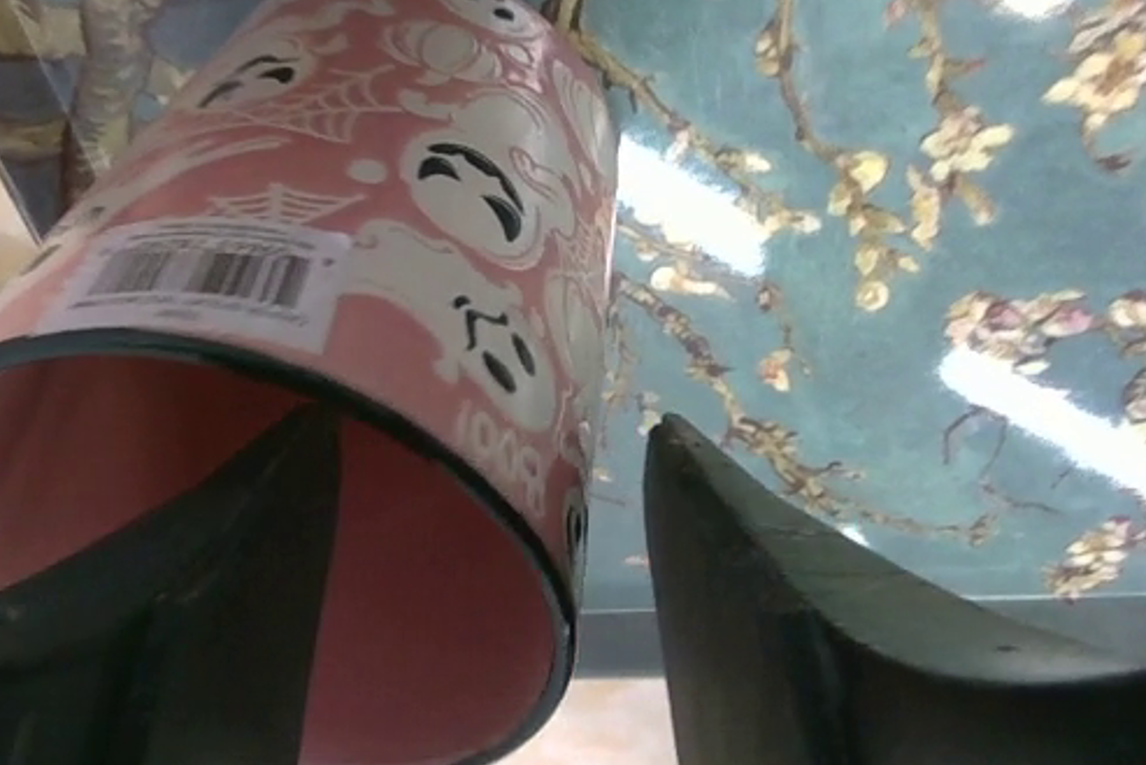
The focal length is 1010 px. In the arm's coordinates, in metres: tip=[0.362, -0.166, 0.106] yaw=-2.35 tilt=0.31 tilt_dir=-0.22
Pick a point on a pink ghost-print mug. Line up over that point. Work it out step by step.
Pink ghost-print mug: at (412, 263)
Spot straight below the gripper: (551, 179)
Offset right in the picture ≈ -0.006 m
Offset up in the picture ≈ 0.039 m (as if seen from straight overhead; perspective puts the point's pixel below the landing spot)
Picture right, in the arm's axes = (cos(yaw), sin(yaw)) = (cos(-2.35), sin(-2.35)) = (-0.703, -0.711)
Picture up, in the arm's axes = (-sin(yaw), cos(yaw)) = (0.711, -0.703)
Move = offset right × picture right + offset up × picture up = -0.006 × (-0.703, -0.711) + 0.039 × (0.711, -0.703) = (0.032, -0.023) m
New position = tip + move = (0.362, -0.166) + (0.032, -0.023) = (0.394, -0.189) m
Distance to move = √(0.032² + (-0.023)²) = 0.039 m
Lined up before moving (within 0.02 m)? 0.039 ≥ 0.02, so no
